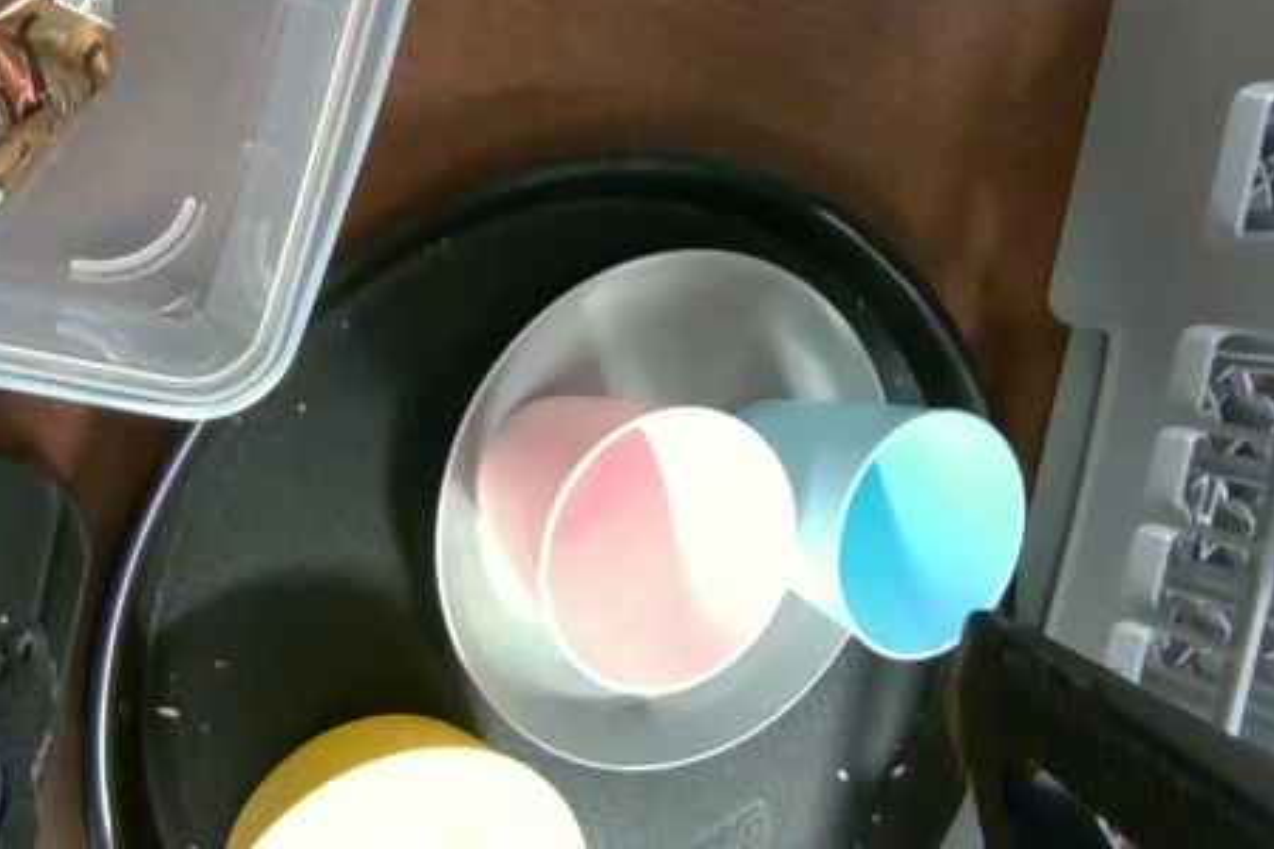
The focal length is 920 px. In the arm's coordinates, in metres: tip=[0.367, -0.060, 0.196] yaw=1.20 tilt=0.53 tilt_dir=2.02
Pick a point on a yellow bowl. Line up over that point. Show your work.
Yellow bowl: pixel (392, 782)
Where the gripper would land: (264, 399)
Error right in the picture: about 0.029 m
Error up in the picture: about -0.107 m
Picture right, in the arm's axes = (cos(yaw), sin(yaw)) = (cos(1.20), sin(1.20)) = (0.362, 0.932)
Picture up, in the arm's axes = (-sin(yaw), cos(yaw)) = (-0.932, 0.362)
Move = error right * picture right + error up * picture up = 0.029 * (0.362, 0.932) + (-0.107) * (-0.932, 0.362) = (0.110, -0.012) m
Target = tip + move = (0.367, -0.060) + (0.110, -0.012) = (0.477, -0.072) m
Length of the move = sqrt(0.110^2 + (-0.012)^2) = 0.111 m
Lined up before the move (within 0.02 m)? 0.111 >= 0.02, so no
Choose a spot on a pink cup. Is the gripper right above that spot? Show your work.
Pink cup: pixel (689, 536)
Where the gripper would land: (264, 399)
Error right in the picture: about 0.109 m
Error up in the picture: about -0.035 m
Picture right, in the arm's axes = (cos(yaw), sin(yaw)) = (cos(1.20), sin(1.20)) = (0.362, 0.932)
Picture up, in the arm's axes = (-sin(yaw), cos(yaw)) = (-0.932, 0.362)
Move = error right * picture right + error up * picture up = 0.109 * (0.362, 0.932) + (-0.035) * (-0.932, 0.362) = (0.072, 0.089) m
Target = tip + move = (0.367, -0.060) + (0.072, 0.089) = (0.439, 0.029) m
Length of the move = sqrt(0.072^2 + 0.089^2) = 0.114 m
Lined up (within 0.02 m)? 0.114 >= 0.02, so no
